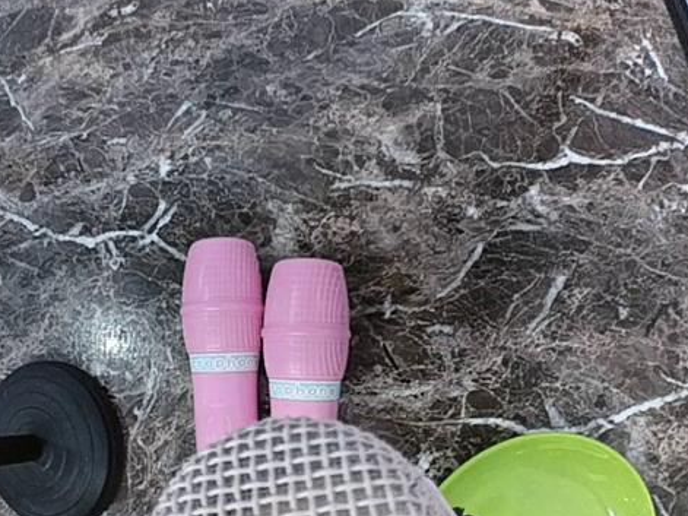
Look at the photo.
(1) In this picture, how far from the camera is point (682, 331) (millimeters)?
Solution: 265
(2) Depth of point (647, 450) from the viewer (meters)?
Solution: 0.248
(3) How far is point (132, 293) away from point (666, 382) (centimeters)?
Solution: 33.7
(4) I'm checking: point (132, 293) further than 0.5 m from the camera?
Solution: No
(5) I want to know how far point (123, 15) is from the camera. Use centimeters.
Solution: 35.3
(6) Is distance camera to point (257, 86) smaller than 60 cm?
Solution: Yes
